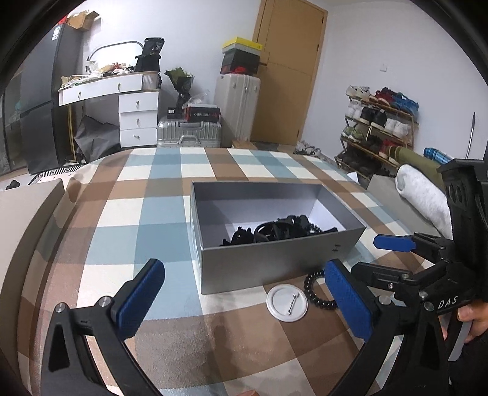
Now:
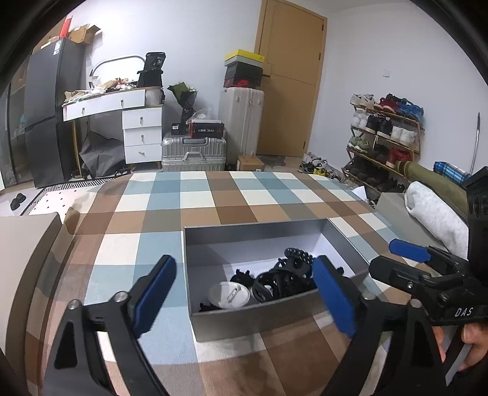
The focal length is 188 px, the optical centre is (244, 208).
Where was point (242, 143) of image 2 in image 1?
[236, 128]
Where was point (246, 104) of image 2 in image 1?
[243, 90]
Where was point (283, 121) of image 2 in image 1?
[278, 109]
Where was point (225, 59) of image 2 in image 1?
[223, 46]
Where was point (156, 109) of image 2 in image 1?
[153, 93]
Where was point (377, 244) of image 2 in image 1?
[369, 219]
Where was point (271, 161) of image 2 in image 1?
[265, 147]
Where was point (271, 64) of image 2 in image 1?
[269, 53]
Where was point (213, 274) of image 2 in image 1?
[215, 231]
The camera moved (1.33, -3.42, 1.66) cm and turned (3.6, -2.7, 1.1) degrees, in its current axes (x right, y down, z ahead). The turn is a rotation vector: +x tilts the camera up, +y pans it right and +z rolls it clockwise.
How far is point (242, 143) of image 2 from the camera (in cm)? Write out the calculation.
In image 1: (236, 128)
Lens distortion: too large to triangulate
Estimated depth ≈ 153.0 cm
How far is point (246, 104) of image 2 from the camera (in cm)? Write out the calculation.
In image 1: (243, 90)
Lens distortion: too large to triangulate
Estimated depth ≈ 135.4 cm
